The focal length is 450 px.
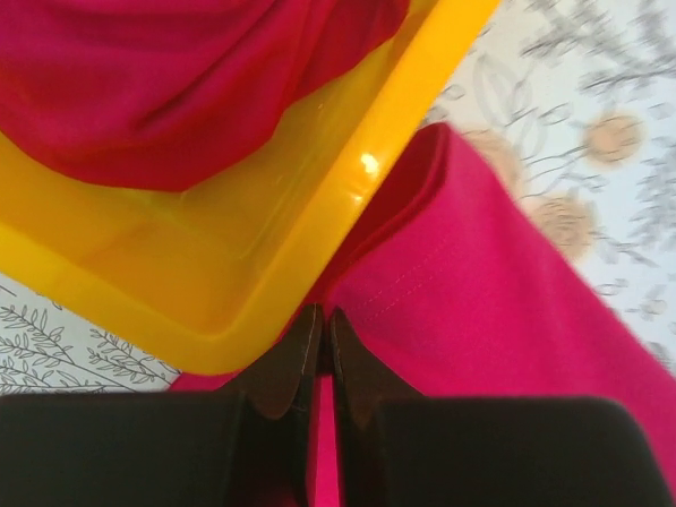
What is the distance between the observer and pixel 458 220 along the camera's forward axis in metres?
0.17

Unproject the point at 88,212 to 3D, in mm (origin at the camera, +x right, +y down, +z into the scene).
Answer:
(-74, -12, 130)

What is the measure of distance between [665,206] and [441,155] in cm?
9.6

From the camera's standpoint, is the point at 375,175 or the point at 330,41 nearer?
the point at 375,175

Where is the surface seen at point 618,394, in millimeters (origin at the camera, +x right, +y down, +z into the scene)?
(119, 60, 188)

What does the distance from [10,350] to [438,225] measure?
17.1cm

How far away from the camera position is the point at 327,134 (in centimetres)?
15.3

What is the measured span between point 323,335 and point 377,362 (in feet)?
0.09

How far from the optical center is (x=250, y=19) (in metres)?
0.12

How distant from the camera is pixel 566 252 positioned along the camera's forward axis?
179mm

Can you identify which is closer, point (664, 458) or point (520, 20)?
point (520, 20)

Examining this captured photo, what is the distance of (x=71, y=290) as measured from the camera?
0.10 m

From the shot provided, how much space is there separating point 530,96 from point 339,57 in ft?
0.24

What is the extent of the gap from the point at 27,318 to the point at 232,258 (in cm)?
8.4

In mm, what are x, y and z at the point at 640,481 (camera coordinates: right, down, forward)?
(21, 15, 30)

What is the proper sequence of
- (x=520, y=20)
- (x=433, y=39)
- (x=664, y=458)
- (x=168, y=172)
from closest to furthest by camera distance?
(x=433, y=39), (x=168, y=172), (x=520, y=20), (x=664, y=458)

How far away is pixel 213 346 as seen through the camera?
0.11m

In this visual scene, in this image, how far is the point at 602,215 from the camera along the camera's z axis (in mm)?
177

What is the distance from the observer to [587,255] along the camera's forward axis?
0.18 meters

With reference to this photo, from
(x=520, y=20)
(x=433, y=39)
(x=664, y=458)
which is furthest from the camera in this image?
(x=664, y=458)

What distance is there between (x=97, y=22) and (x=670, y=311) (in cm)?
23.2

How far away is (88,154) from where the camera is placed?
12.4 centimetres

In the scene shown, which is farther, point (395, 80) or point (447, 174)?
point (447, 174)
